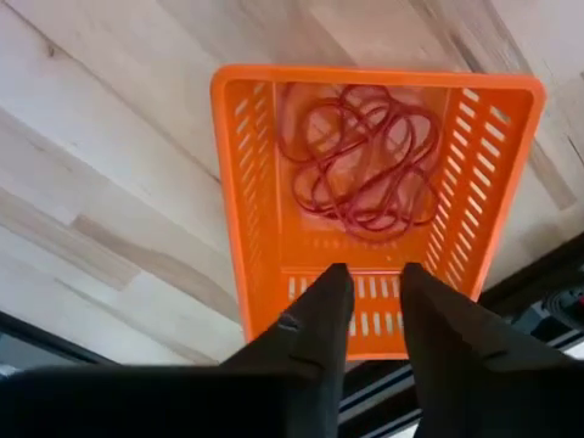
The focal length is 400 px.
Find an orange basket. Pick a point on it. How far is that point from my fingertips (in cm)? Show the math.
Where the fingertips would meet: pixel (381, 283), depth ≈ 10.9 cm
Orange basket: pixel (487, 105), depth ≈ 16.0 cm
Ahead = object depth - fingertip depth = 16.0 - 10.9 = 5.1 cm
Right of the fingertips ≈ 4.8 cm
Down from the fingertips ≈ -6.3 cm
Total distance = sqrt(ahead^2 + right^2 + down^2) = sqrt(5.1^2 + 4.8^2 + (-6.3)^2) = 9.4 cm
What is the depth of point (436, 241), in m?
0.224
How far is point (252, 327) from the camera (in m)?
0.195
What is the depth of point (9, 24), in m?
0.170
